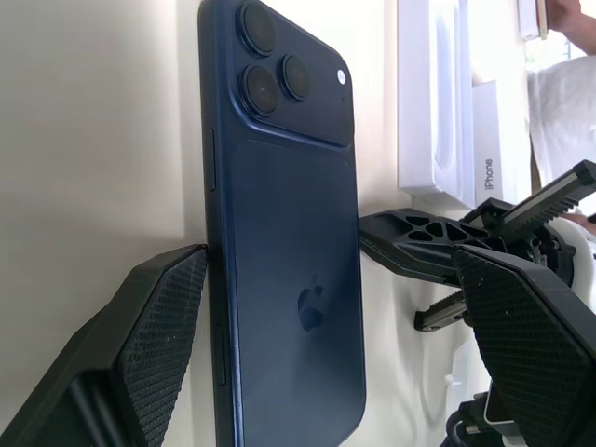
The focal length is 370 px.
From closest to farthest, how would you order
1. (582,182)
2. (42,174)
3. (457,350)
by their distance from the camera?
(42,174), (582,182), (457,350)

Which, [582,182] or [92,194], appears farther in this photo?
[582,182]

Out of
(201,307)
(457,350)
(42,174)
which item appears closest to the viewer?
(42,174)

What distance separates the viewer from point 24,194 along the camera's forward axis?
6.9 cm

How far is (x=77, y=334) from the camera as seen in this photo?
0.063m

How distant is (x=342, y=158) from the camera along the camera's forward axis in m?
0.139

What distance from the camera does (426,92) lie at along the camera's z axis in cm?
20.1

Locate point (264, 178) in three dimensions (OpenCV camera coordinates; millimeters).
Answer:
(-9, -14, 107)

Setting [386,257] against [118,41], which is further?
[386,257]

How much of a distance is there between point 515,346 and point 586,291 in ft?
0.475

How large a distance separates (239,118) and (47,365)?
7.3 cm

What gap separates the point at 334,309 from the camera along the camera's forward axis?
0.133 m

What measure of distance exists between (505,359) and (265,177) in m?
0.075

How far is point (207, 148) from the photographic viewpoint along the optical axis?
0.099m

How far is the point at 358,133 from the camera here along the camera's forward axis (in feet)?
0.554

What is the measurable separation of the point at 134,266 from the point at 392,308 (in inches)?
5.76

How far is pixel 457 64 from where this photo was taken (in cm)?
26.7

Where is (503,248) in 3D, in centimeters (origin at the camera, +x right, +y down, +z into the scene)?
(10.1, 1.0, 17.7)

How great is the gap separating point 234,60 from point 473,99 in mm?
280

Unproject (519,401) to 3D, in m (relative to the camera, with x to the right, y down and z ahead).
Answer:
(0.044, 0.035, 0.072)

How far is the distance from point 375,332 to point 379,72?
0.132 metres

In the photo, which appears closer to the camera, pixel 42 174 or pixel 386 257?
pixel 42 174

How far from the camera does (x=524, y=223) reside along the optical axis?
167 millimetres
